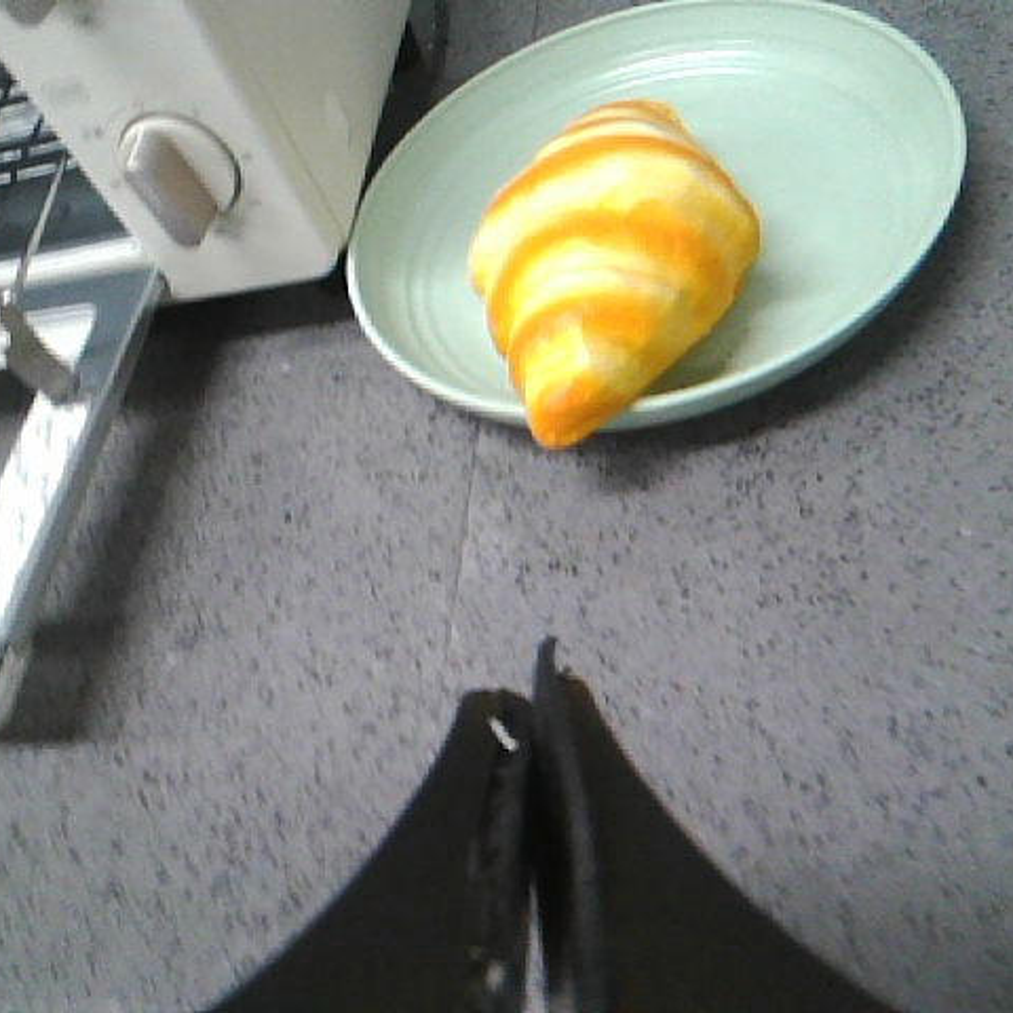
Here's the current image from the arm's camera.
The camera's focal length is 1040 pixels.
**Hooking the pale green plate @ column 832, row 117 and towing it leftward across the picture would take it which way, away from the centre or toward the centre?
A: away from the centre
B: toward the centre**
B: toward the centre

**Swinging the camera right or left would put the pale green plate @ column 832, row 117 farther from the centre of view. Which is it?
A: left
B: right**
A: left

